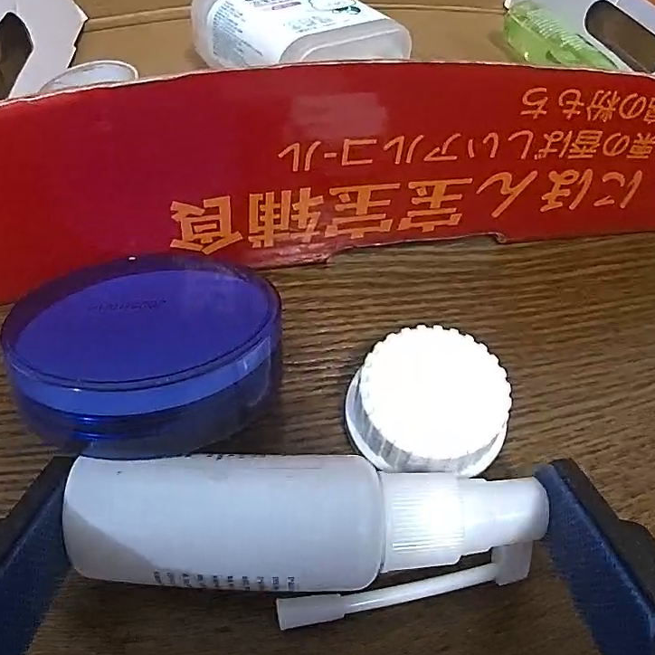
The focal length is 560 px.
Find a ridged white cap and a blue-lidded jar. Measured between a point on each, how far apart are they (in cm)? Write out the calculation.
Ridged white cap: pixel (428, 406), depth ≈ 12.2 cm
Blue-lidded jar: pixel (138, 353), depth ≈ 10.9 cm
Gap in the image plane ≈ 6.3 cm
Depth gap = 12.2 - 10.9 = 1.3 cm
Total distance = sqrt(gap in the image plane^2 + depth gap^2) = sqrt(6.3^2 + 1.3^2) = 6.4 cm
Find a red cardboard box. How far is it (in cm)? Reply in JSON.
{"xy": [317, 189], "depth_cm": 14.3}
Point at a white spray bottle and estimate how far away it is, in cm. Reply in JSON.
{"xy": [259, 531], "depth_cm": 9.2}
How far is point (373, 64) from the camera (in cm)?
11.5
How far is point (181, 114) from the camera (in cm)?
11.7
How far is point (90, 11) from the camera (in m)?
0.282
